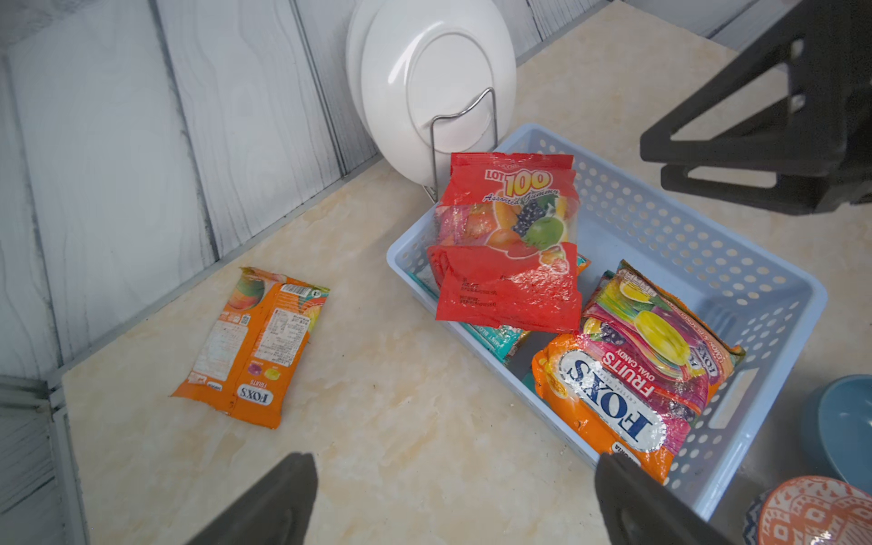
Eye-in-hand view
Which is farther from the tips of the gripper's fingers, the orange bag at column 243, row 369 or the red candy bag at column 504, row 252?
The orange bag.

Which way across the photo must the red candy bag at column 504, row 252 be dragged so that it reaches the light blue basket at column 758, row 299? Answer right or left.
Right.

